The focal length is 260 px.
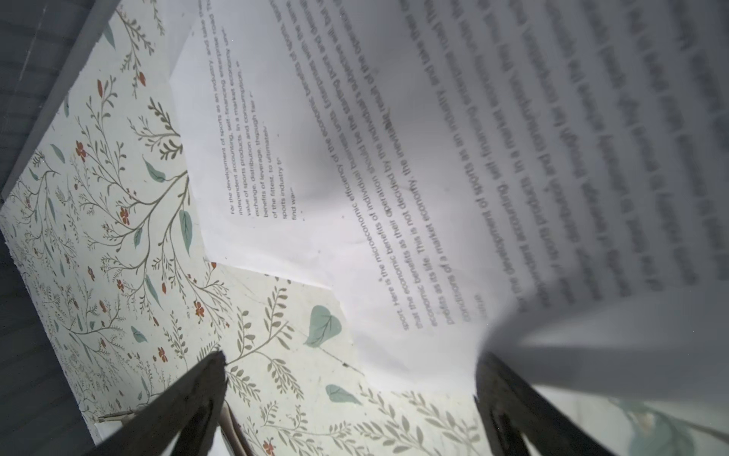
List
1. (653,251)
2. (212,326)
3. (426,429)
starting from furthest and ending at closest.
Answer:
(212,326)
(426,429)
(653,251)

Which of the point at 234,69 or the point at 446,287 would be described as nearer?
the point at 446,287

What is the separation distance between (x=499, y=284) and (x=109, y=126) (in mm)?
277

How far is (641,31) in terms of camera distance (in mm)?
61

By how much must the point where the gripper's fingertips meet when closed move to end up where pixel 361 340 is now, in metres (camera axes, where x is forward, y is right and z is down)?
(0.032, 0.006, 0.004)

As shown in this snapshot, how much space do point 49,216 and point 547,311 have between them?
0.510 m

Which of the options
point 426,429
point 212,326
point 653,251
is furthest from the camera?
point 212,326

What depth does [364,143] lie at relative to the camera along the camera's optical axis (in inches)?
3.98

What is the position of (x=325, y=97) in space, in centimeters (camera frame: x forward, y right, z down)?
(10.4, -1.1, -4.8)

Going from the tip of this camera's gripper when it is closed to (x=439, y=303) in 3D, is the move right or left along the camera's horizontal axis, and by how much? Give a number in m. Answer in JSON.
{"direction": "right", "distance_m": 0.036}

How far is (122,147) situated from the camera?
0.194m

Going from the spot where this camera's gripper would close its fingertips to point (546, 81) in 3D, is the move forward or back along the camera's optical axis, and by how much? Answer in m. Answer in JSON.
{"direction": "back", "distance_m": 0.023}

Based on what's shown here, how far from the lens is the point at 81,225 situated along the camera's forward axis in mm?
276

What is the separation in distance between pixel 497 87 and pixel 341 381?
14.4 centimetres

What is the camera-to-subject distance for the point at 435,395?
11.3 centimetres

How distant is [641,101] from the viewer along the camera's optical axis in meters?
0.064

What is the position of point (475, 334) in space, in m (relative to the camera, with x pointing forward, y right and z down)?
(0.098, 0.047, 0.040)

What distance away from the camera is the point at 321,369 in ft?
0.477

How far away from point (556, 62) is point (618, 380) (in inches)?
3.61

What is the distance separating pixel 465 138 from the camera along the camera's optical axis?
0.084 metres

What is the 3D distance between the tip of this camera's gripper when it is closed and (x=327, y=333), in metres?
0.044

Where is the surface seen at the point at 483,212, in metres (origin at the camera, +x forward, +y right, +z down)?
(0.087, 0.045, -0.003)

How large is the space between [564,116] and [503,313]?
0.202 ft

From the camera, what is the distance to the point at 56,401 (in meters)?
0.541

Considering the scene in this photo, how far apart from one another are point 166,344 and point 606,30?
33.6cm

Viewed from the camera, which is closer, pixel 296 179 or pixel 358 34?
pixel 358 34
